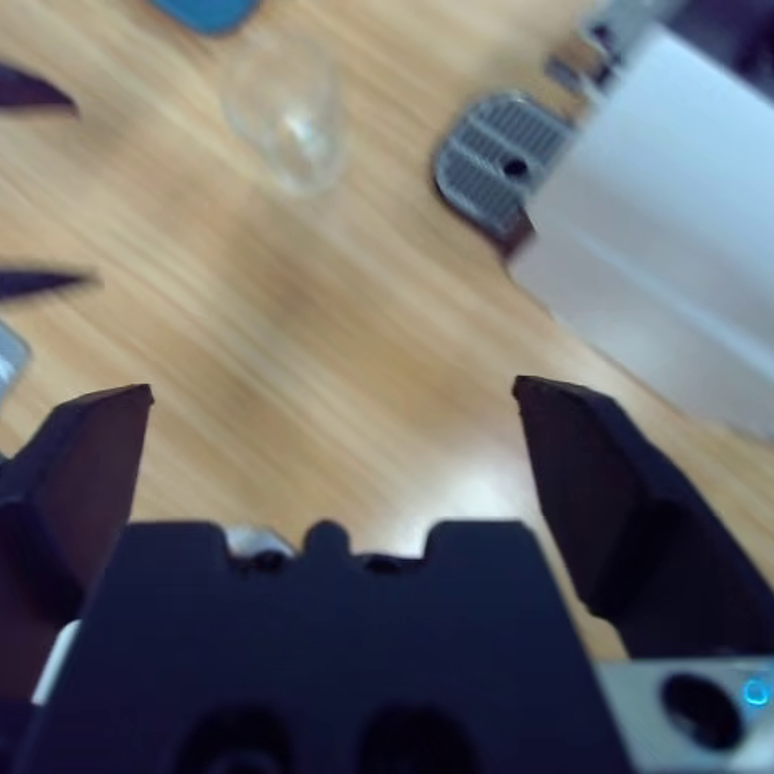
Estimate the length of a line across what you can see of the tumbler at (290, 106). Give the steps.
Real size: about 11.5 cm
Edges: (245, 46), (335, 165)
Size in the image = sqrt((335 - 245)^2 + (165 - 46)^2) = 149 px
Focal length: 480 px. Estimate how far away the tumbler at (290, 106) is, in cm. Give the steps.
Distance = focal length * real size / size in the image = 480 * 11.5 / 149 = 37.0 cm
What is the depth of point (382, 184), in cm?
37.3
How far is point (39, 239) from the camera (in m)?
0.420
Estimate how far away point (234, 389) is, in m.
0.401
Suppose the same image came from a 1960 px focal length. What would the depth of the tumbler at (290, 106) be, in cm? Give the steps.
Distance = focal length * real size / size in the image = 1960 * 11.5 / 149 = 151.3 cm
